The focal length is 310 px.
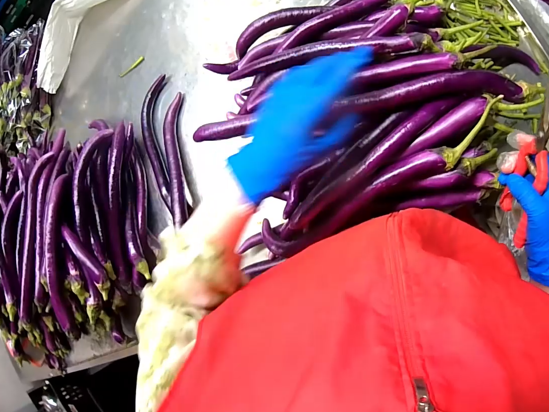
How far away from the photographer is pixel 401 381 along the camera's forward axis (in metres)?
0.144

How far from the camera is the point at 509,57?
365mm

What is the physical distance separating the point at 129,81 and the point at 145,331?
55.9 centimetres

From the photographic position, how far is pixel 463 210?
61.4 centimetres

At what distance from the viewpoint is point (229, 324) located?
0.902 feet

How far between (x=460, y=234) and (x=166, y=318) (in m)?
0.324

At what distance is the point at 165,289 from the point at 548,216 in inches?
15.74

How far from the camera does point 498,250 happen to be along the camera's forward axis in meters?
0.284

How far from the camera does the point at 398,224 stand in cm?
26.5

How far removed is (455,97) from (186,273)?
1.200ft

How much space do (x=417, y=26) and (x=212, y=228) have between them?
15.66 inches

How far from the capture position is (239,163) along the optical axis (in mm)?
298

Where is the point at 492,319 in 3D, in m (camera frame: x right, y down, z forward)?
(0.148, 0.085, 0.167)

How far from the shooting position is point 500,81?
10.91 inches

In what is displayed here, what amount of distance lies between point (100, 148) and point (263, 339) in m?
0.523

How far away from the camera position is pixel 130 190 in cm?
58.8

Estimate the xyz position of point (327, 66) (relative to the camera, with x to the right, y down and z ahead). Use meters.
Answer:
(0.046, -0.133, 0.271)

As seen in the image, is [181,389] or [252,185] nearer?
[181,389]

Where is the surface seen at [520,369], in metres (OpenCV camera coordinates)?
(0.146, 0.110, 0.128)
